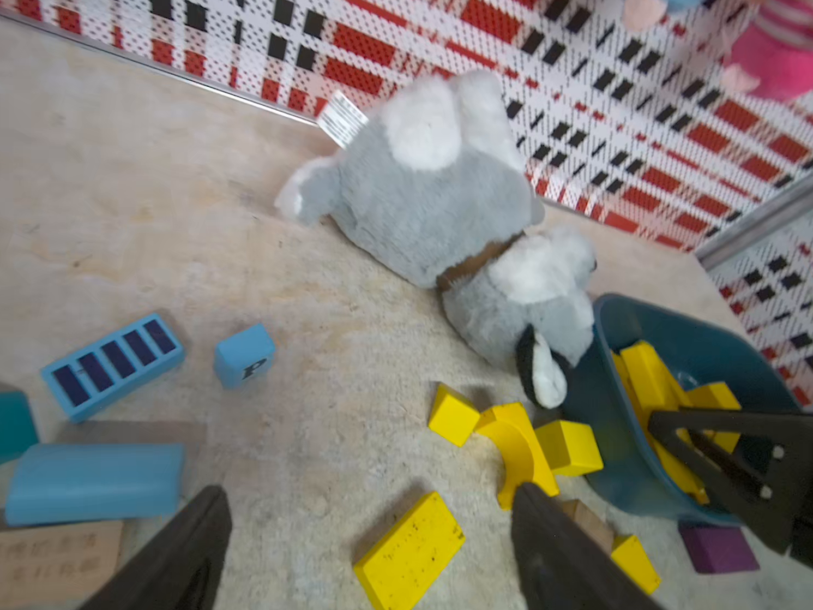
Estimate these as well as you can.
| the yellow brick located at (455, 417) approach depth from the gripper tips (centimetres) | 13.1 |
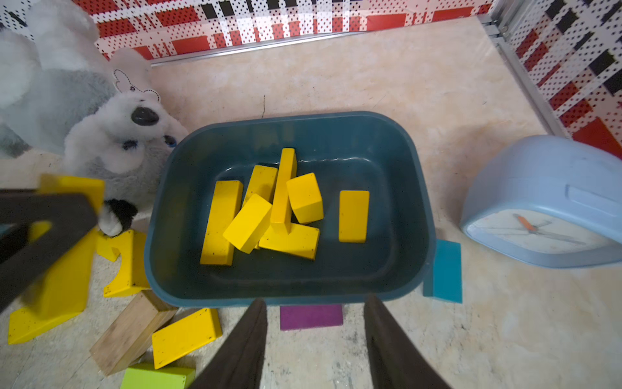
| the yellow block located at (195, 331) approach depth from the gripper tips (centimetres) | 6.6 |
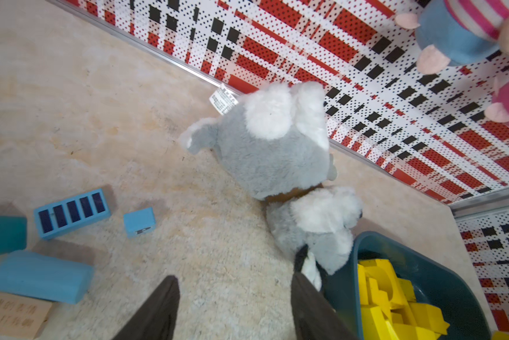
| the grey plush dog located at (269, 139) approach depth from the gripper tips (centimetres) | 15.8 |
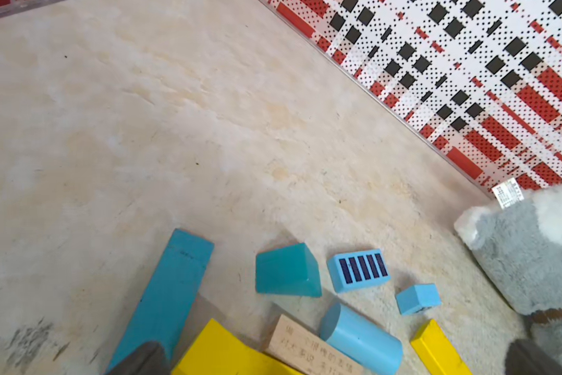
| the short yellow brick located at (205, 373) approach depth from the gripper tips (centimetres) | 6.1 |
